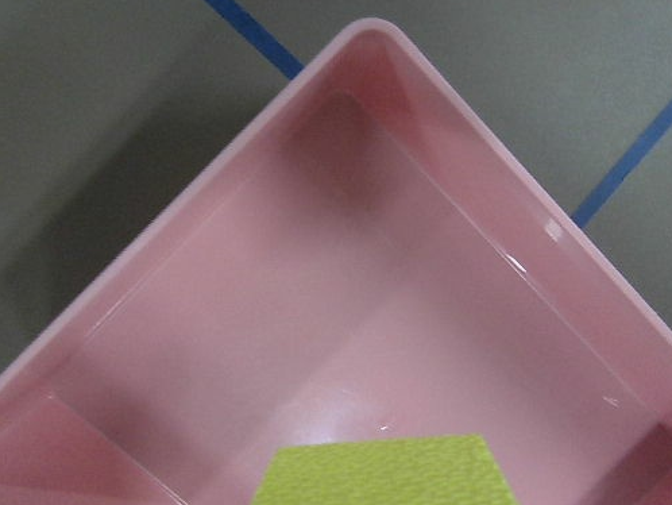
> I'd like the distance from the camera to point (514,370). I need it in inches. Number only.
13.8
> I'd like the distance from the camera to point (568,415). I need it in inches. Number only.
14.1
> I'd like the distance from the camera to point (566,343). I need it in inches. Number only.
13.9
